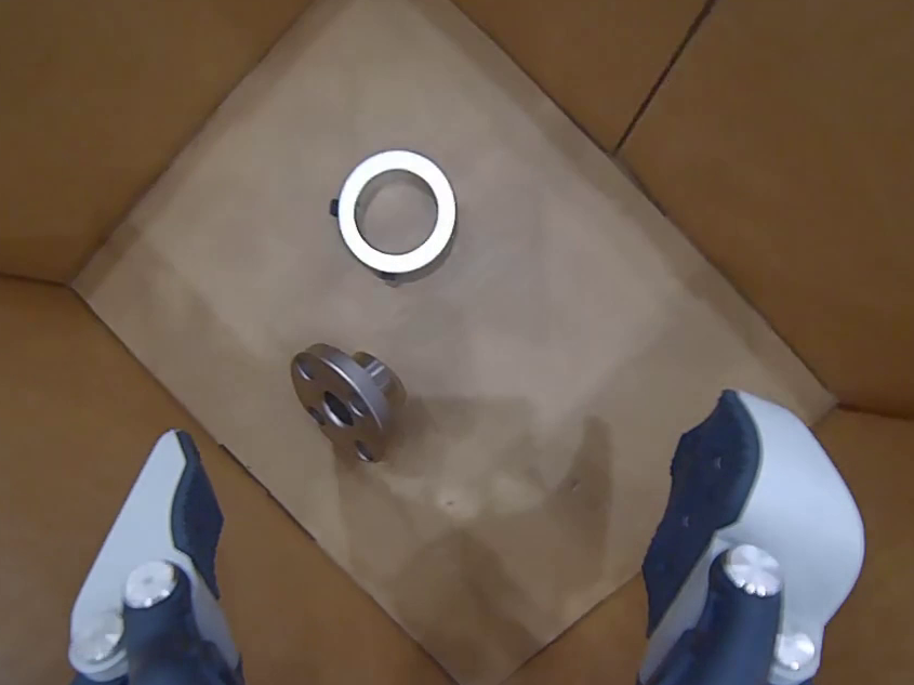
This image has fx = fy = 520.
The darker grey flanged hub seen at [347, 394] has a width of 5 centimetres.
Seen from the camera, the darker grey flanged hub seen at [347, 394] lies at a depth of 20 centimetres.
